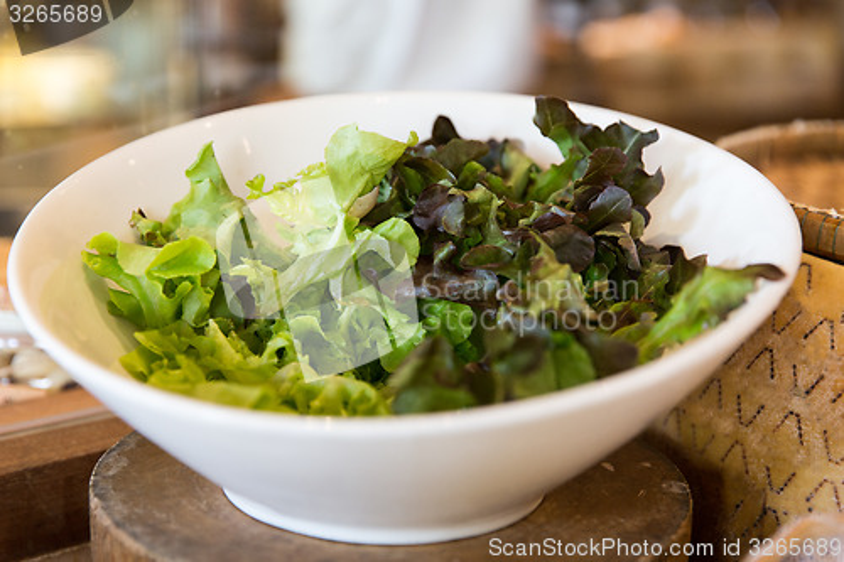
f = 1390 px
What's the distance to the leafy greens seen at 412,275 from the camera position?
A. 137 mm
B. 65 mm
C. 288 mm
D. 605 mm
D
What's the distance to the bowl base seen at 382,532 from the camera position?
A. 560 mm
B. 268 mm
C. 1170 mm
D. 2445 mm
A
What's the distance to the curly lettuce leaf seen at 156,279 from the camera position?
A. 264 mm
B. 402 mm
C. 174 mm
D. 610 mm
D
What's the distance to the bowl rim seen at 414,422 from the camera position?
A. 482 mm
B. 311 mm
A
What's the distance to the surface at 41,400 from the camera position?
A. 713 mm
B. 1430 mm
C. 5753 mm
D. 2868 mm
A
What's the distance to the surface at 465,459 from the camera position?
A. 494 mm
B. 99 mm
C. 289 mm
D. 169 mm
A
